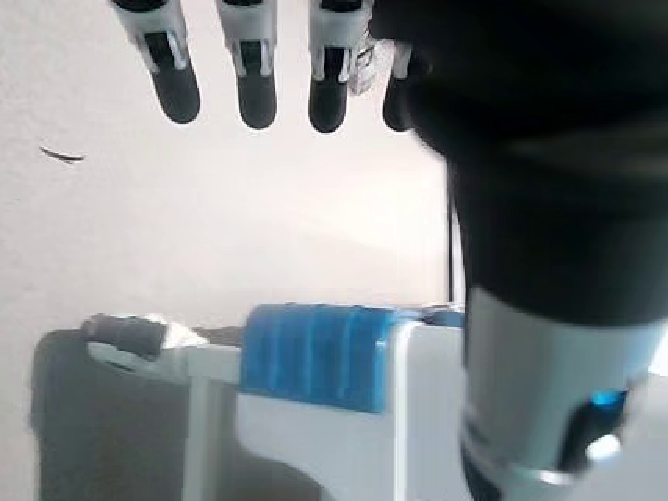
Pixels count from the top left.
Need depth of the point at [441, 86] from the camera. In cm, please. Around 7.0 centimeters.
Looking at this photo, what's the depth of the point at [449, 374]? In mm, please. Around 298 millimeters.
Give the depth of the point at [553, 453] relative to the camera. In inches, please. Around 3.6 inches.
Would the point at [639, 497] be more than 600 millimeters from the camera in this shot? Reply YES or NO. NO.
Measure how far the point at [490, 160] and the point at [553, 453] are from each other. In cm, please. Around 5.8 centimeters.
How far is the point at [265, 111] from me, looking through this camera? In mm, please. Around 201 millimeters.
